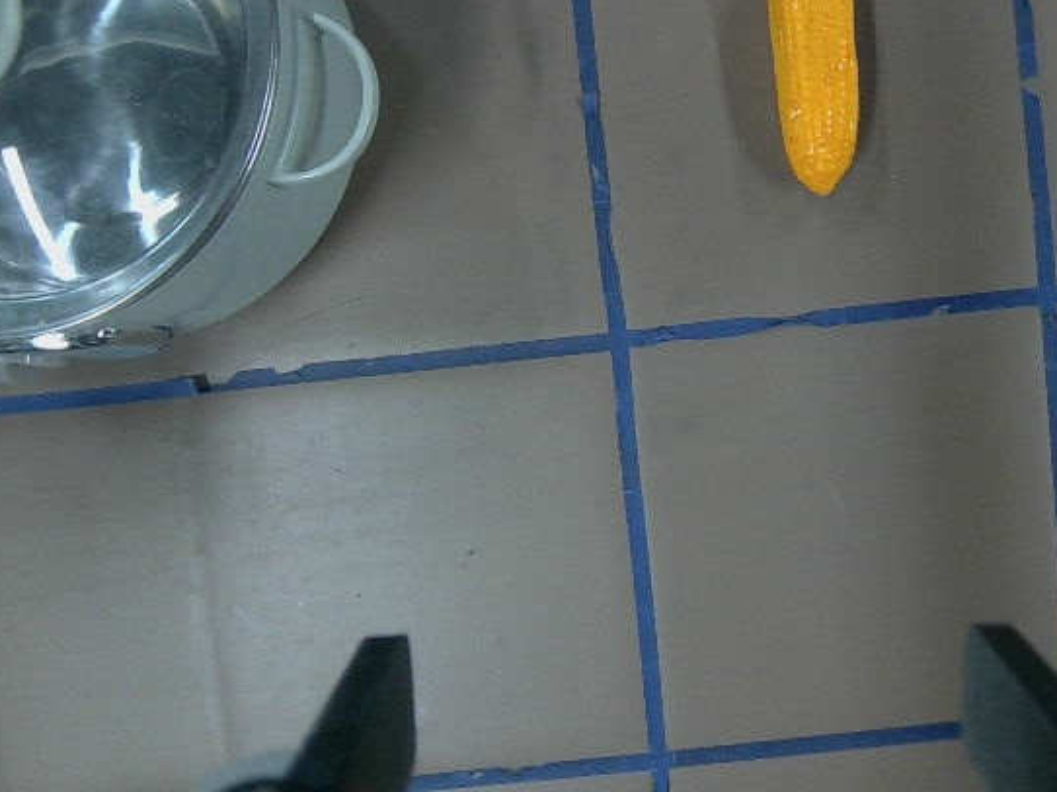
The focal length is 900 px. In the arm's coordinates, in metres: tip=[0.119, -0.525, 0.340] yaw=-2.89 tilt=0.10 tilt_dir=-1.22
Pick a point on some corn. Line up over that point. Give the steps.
Corn: at (816, 53)
Spot straight below the gripper: (646, 435)
Error right in the image ≈ 0.088 m
Error up in the image ≈ 0.196 m
Image right, in the arm's axes = (cos(yaw), sin(yaw)) = (cos(-2.89), sin(-2.89)) = (-0.969, -0.249)
Image up, in the arm's axes = (-sin(yaw), cos(yaw)) = (0.249, -0.969)
Move = error right × image right + error up × image up = 0.088 × (-0.969, -0.249) + 0.196 × (0.249, -0.969) = (-0.036, -0.212) m
Target = tip + move = (0.119, -0.525) + (-0.036, -0.212) = (0.083, -0.737) m
Distance to move = √((-0.036)² + (-0.212)²) = 0.215 m
Lined up already (within 0.02 m)? 0.215 ≥ 0.02, so no
